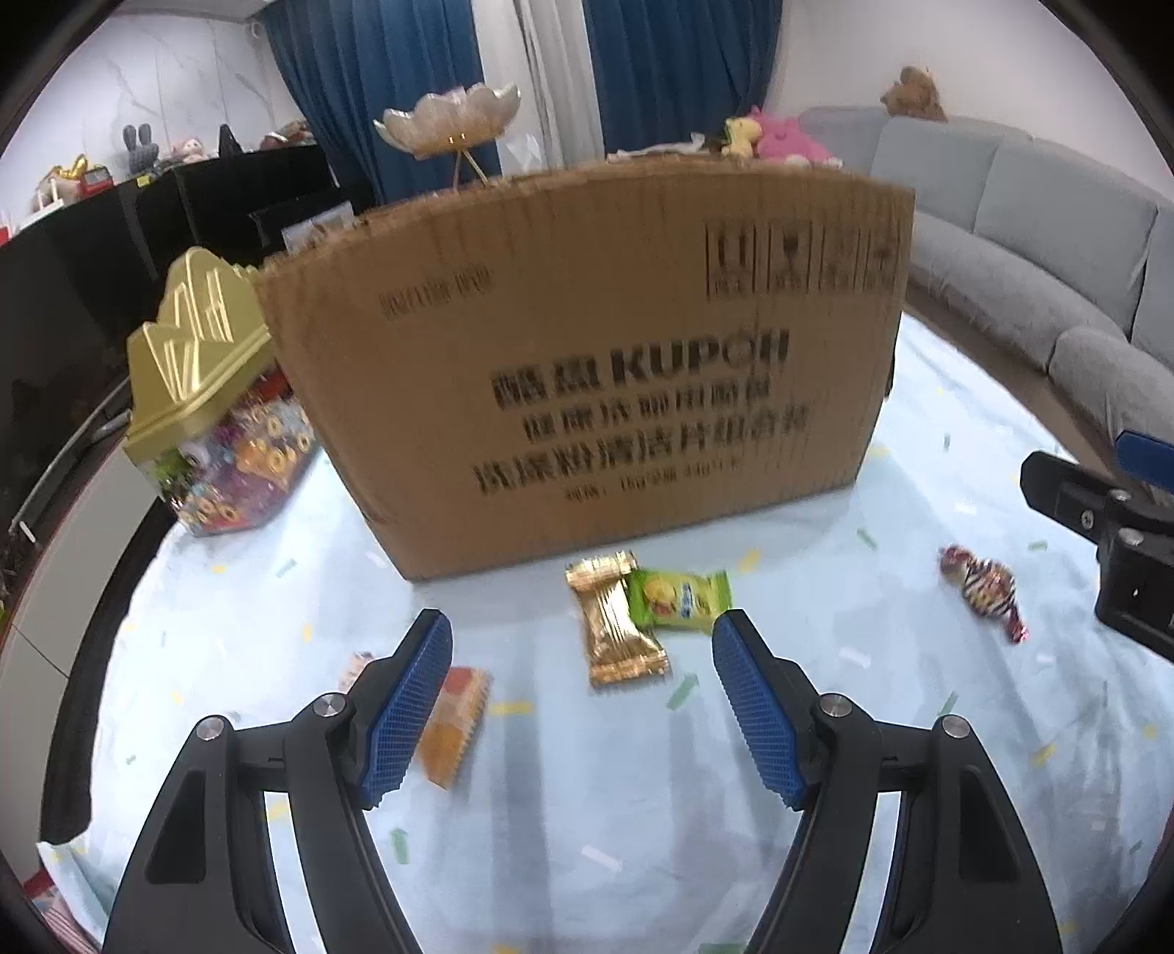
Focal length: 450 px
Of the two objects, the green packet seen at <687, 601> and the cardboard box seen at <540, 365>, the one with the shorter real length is the green packet.
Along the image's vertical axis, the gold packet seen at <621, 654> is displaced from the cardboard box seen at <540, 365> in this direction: down.
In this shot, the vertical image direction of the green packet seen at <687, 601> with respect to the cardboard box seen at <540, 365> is down.
